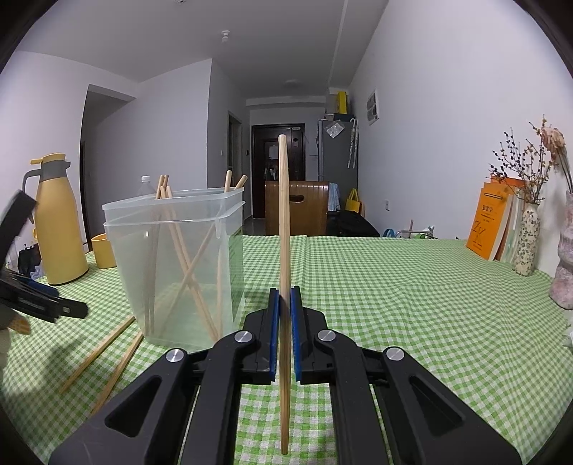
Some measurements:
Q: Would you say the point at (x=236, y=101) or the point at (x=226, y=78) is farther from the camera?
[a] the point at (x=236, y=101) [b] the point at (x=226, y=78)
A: a
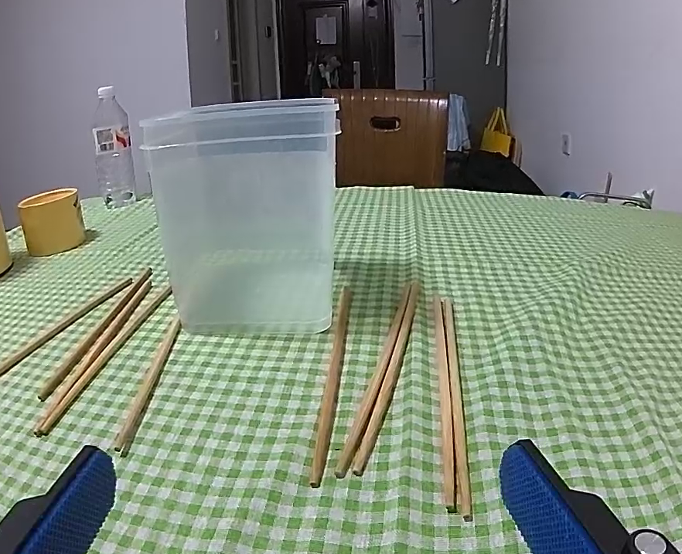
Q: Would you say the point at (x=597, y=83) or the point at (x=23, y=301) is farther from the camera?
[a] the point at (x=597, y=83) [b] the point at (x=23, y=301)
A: a
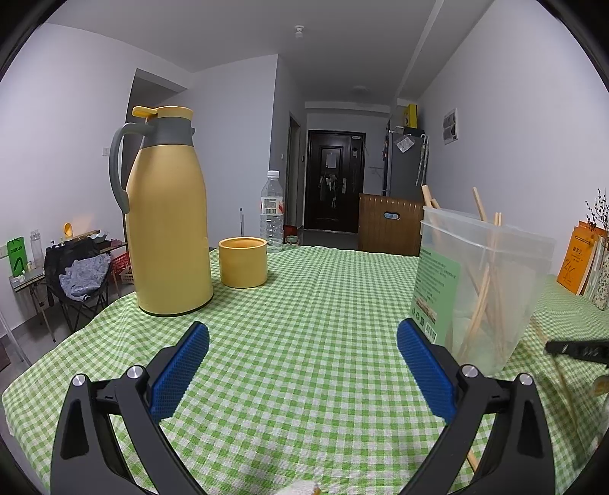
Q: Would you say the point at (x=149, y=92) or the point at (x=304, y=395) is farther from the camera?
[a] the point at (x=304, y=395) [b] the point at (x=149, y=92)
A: b
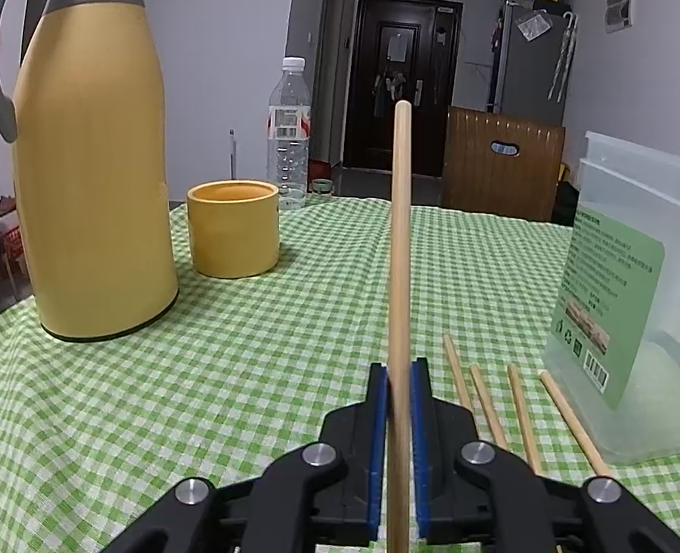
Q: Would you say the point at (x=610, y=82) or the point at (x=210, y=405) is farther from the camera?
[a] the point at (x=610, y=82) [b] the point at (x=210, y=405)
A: a
